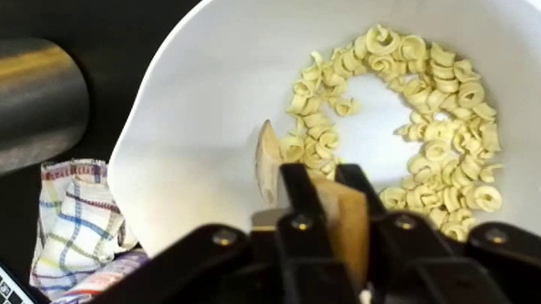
Input: How far into the scene is the spot at (244,293), counting from the camera? Answer in centimetres. Just the number.
Output: 12.1
Input: Which has the larger depth value, the spot at (336,73) or the spot at (64,40)?
Output: spot at (64,40)
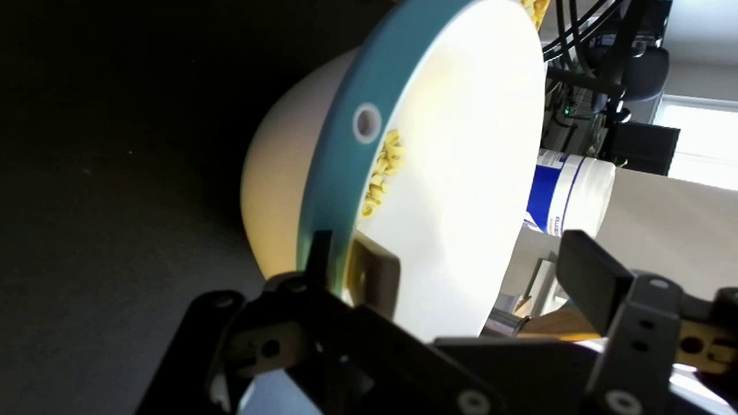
Input: How far into the scene is the spot at (697,110), counting from the camera? Answer in centimetres. Just the number.
Output: 401.4
Input: Which has the larger depth value, the spot at (420,87) or the spot at (594,89)?
Output: spot at (594,89)
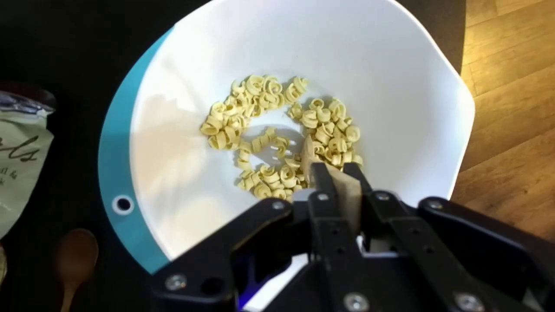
Input: How far into the scene is the spot at (41,30), counting from the camera? Answer in centimetres. Just the number.
Output: 34.9
Input: Which has the larger depth value, the spot at (115,56) or the spot at (503,242)?
Output: spot at (115,56)
